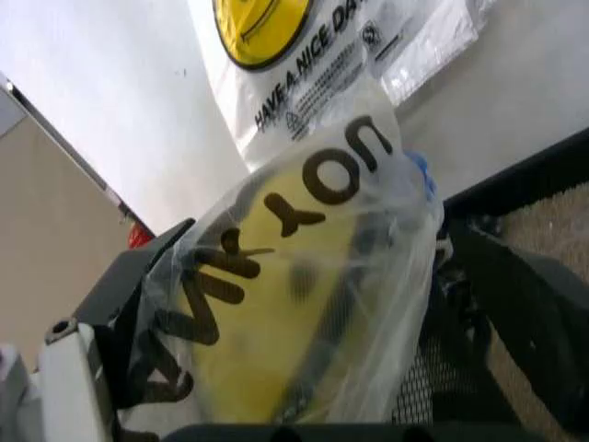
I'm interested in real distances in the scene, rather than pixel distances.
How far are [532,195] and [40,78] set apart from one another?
103.4 centimetres

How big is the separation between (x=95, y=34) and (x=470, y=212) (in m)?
0.704

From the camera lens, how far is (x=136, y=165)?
2.537ft

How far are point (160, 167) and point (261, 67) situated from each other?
447mm

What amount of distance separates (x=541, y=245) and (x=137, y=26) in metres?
0.645

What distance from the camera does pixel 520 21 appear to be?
0.998ft

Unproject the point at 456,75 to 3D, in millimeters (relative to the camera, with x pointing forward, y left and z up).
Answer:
(353, -197, 133)

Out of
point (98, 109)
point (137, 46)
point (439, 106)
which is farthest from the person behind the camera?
point (98, 109)

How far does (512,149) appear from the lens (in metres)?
0.370

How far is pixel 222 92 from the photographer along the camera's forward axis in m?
0.427

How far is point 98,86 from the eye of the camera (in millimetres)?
652

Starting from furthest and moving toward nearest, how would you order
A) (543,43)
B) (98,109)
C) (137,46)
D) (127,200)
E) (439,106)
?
(127,200) > (98,109) > (137,46) > (439,106) > (543,43)

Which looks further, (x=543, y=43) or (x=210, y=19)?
(x=210, y=19)

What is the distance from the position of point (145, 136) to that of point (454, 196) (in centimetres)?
63.6

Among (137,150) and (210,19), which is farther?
(137,150)

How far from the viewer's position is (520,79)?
33.1 centimetres

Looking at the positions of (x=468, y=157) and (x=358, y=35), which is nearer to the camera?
(x=358, y=35)

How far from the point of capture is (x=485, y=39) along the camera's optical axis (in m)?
0.323

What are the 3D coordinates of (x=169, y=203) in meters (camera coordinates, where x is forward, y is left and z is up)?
(0.803, 0.330, 0.038)

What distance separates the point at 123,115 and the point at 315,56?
1.711 ft

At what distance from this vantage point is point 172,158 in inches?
26.59

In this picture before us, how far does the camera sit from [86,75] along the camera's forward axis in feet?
2.140

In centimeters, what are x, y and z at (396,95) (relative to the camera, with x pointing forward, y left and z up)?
(32.7, -11.6, 10.5)
